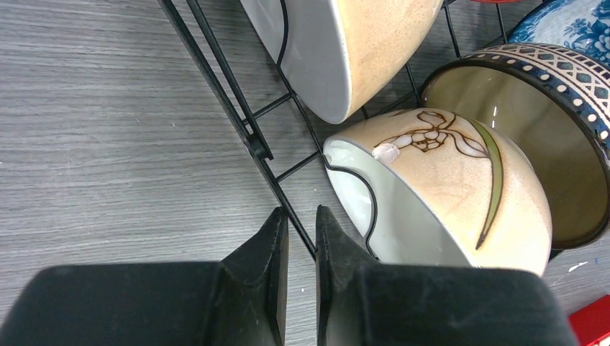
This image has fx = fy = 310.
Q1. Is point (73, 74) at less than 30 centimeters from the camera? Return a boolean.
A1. True

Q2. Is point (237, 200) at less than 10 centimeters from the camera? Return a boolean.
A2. False

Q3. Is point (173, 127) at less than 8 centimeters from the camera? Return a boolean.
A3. False

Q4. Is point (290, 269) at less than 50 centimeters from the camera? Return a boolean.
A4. True

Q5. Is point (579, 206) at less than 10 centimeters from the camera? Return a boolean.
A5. False

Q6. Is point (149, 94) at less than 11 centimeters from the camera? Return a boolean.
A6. False

